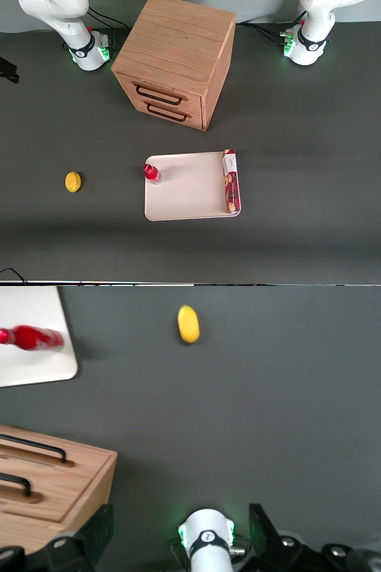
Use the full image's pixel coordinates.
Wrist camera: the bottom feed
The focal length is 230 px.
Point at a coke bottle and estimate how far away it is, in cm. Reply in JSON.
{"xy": [29, 337], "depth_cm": 45.2}
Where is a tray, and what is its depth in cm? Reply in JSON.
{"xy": [36, 369], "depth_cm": 59.1}
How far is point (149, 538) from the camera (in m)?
0.777
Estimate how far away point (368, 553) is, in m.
0.146
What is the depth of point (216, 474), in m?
0.723
